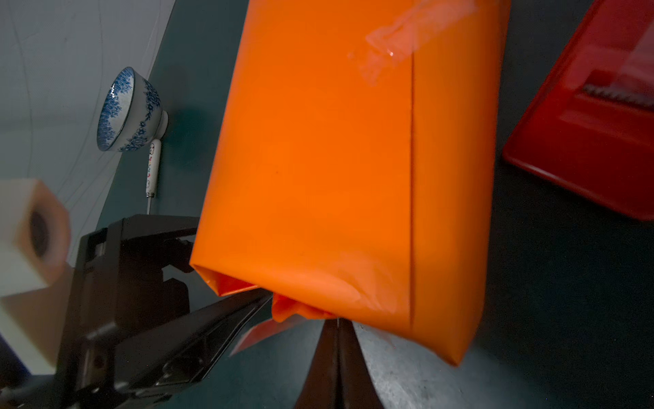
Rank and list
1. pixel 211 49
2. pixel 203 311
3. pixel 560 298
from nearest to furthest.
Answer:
pixel 560 298, pixel 203 311, pixel 211 49

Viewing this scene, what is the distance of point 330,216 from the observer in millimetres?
82

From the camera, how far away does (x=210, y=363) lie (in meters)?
0.147

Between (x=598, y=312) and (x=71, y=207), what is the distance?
69.9 cm

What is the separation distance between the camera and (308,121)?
0.094 meters

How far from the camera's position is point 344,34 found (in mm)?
93

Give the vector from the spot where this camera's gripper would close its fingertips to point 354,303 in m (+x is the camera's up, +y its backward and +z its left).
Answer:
(0.019, 0.021, -0.007)

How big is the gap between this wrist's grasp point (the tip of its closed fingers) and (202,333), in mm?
82

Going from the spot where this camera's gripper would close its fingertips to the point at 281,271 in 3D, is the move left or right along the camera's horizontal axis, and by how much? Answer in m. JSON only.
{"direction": "left", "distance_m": 0.020}

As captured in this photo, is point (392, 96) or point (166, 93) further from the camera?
point (166, 93)

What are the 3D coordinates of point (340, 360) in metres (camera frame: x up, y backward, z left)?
(-0.045, -0.067, -0.001)

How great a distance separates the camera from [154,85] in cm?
42.8

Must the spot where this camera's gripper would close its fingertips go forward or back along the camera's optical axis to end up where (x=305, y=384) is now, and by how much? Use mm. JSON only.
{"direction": "back", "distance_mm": 30}

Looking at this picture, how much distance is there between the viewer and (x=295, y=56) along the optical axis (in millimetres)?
103

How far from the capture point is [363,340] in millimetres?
81

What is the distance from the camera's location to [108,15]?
40.7 cm

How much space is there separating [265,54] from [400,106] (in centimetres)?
7.6

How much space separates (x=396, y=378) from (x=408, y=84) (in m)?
0.148

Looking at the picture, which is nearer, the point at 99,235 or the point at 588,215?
the point at 588,215

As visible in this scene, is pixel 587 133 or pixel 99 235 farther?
pixel 99 235

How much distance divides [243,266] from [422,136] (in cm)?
8.4

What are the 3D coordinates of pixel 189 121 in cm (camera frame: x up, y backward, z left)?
(10.3, -33.0, 21.2)

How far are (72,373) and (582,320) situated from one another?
0.240 metres

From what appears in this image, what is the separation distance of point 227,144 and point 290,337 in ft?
0.469

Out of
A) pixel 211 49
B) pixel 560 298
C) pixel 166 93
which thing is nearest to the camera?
pixel 560 298

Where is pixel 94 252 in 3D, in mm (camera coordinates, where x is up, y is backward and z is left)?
(-33, -145, 154)

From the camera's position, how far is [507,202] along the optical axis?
0.124 meters
